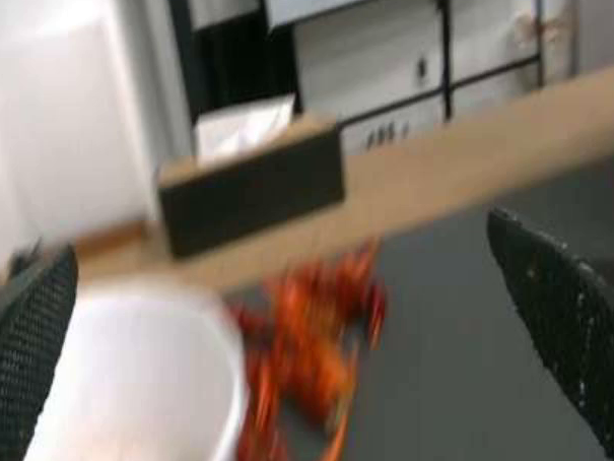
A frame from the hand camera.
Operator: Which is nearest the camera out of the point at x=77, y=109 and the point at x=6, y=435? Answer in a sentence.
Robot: Between the point at x=77, y=109 and the point at x=6, y=435, the one that comes first in depth is the point at x=6, y=435.
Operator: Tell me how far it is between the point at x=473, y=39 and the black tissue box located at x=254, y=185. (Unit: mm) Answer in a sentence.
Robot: Between the point at x=473, y=39 and the black tissue box located at x=254, y=185, the distance is 2708mm.
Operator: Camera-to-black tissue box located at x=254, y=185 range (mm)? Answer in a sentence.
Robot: Looking through the camera, the black tissue box located at x=254, y=185 is about 572mm away.
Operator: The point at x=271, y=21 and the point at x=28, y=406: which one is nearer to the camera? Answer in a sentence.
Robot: Of the point at x=271, y=21 and the point at x=28, y=406, the one in front from the camera's view is the point at x=28, y=406.
